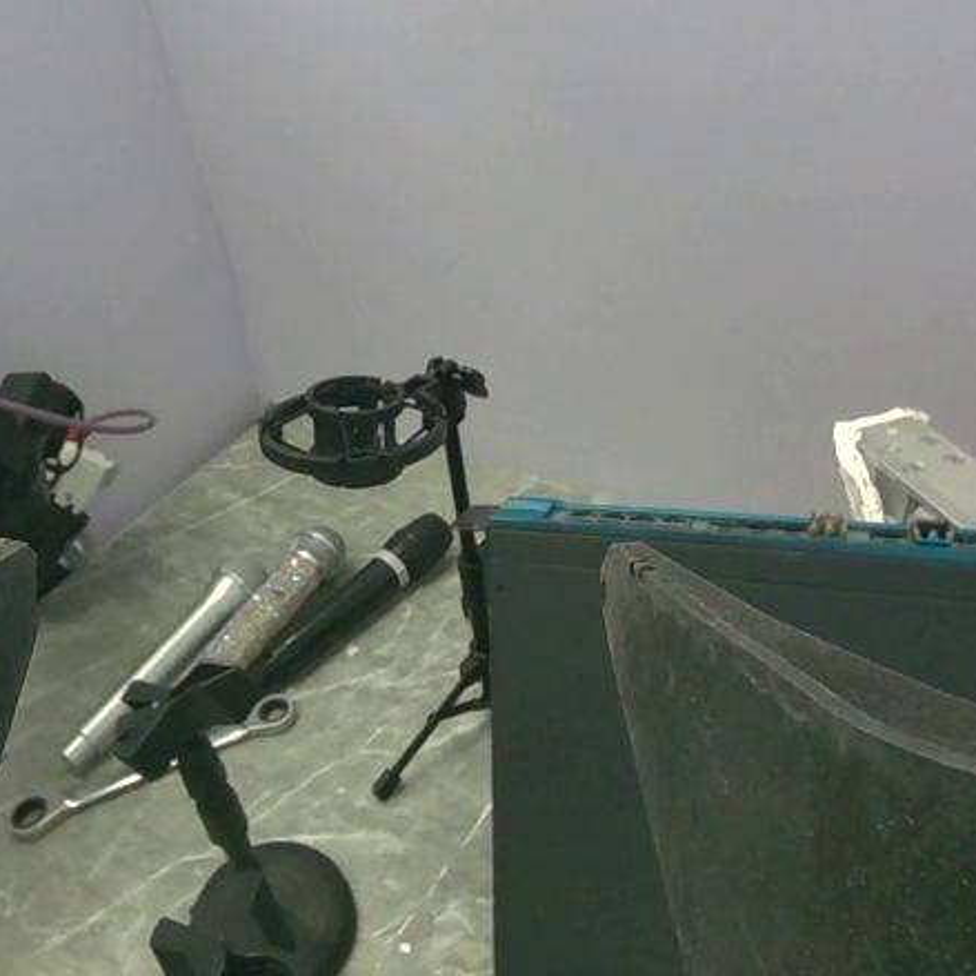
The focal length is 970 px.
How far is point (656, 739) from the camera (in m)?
0.121
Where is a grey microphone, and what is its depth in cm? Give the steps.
Location: (238, 576)
Edges: (72, 767), (254, 561)
Apparent size = √((254 − 72)² + (767 − 561)²) = 275 px
Physical size ≈ 22.6 cm
Depth = focal length × physical size / apparent size = 970 × 22.6 / 275 = 79.7 cm
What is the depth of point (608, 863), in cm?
47.7
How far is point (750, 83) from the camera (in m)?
0.640
